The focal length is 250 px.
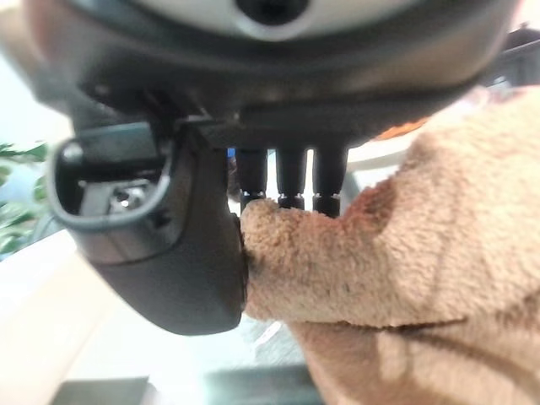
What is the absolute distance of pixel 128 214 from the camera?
2.20 inches

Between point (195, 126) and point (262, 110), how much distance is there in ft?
0.058

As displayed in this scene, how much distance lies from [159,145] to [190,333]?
0.061 metres

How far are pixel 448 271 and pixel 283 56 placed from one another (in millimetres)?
65

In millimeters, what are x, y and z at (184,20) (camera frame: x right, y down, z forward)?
(-14, -31, 42)

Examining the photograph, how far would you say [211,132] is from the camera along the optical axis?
0.213 ft

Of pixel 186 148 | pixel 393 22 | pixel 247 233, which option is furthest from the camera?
pixel 247 233

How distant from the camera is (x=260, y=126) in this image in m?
0.062

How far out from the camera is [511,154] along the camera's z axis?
0.064 meters

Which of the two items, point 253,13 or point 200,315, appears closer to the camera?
point 253,13

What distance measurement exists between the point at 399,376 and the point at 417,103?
7.8cm

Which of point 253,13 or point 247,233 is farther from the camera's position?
point 247,233

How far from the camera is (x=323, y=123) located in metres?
0.061

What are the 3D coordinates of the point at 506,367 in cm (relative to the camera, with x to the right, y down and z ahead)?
(6.4, 4.2, 6.7)

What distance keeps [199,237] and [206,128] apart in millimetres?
28

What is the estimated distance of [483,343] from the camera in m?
0.068

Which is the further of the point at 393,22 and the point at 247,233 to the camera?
the point at 247,233

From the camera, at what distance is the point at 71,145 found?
0.060 meters

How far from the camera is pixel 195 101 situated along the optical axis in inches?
2.19

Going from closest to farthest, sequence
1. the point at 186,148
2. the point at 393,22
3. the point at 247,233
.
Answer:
the point at 393,22 → the point at 186,148 → the point at 247,233

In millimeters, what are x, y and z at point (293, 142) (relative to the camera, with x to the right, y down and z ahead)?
(7, -19, 71)

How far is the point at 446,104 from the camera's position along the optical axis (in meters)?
0.058
